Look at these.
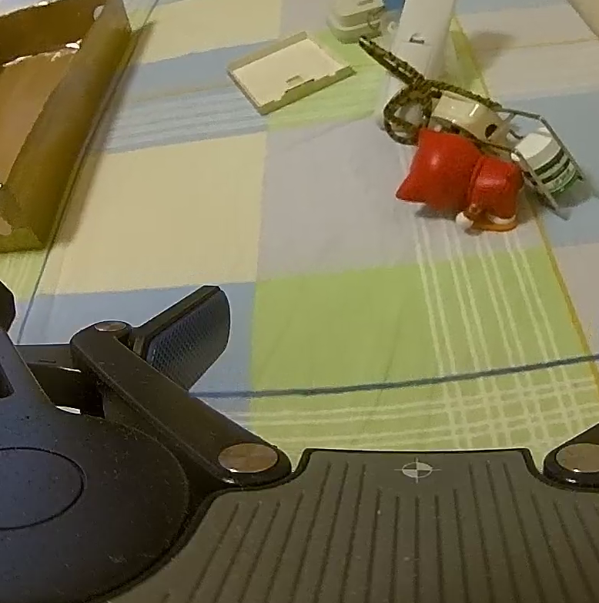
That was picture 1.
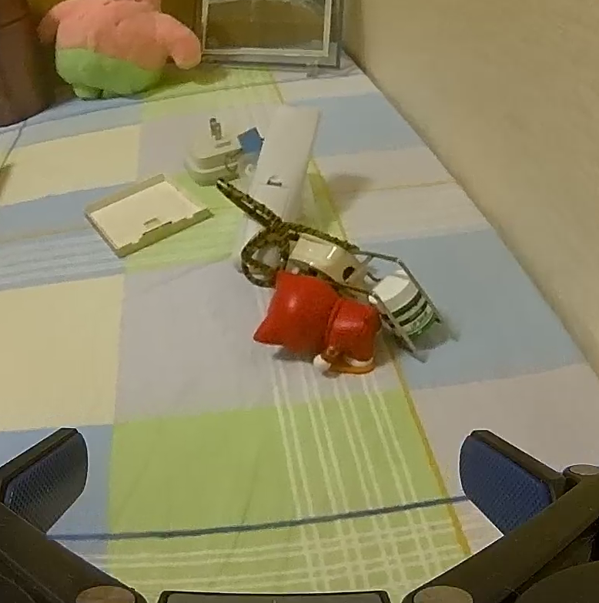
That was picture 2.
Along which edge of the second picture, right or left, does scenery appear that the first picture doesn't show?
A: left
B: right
B
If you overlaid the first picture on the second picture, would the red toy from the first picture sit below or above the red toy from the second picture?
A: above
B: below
A
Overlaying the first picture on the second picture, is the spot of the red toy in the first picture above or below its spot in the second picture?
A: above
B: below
A
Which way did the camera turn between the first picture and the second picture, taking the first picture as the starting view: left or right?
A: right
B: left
A
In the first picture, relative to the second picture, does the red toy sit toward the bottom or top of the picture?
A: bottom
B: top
B
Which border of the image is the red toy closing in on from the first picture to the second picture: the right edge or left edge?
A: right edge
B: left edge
B
